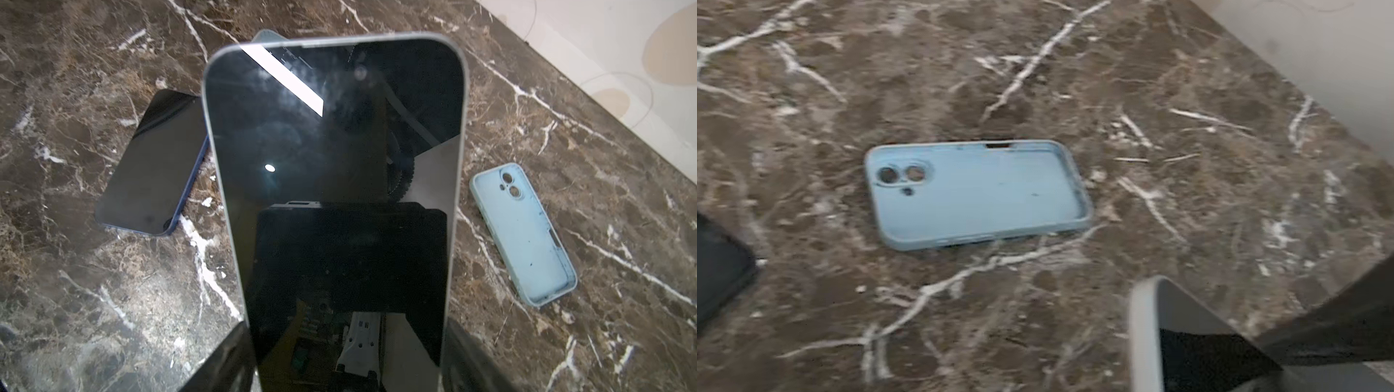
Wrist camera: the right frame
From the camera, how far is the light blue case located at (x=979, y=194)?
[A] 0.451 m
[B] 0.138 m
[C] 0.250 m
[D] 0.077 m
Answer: A
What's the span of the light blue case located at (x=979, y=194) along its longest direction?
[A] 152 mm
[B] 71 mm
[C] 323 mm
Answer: A
